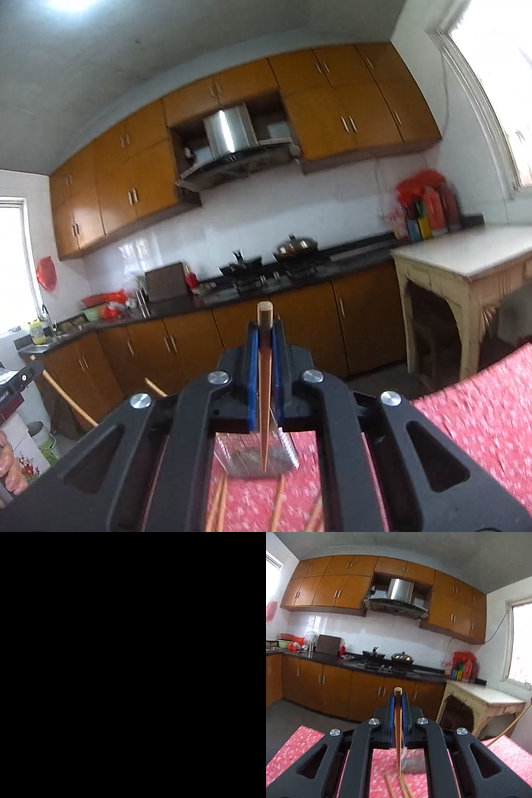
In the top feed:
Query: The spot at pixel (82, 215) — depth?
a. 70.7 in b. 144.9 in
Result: a.
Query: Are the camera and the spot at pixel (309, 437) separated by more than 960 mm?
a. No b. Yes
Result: a.
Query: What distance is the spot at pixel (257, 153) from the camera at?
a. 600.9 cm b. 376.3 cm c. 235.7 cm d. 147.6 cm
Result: d.
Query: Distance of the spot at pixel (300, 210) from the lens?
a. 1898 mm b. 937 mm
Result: a.
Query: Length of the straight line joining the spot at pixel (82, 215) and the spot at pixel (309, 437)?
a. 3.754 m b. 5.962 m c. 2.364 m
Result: c.
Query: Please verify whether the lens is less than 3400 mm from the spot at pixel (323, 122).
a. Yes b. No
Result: a.
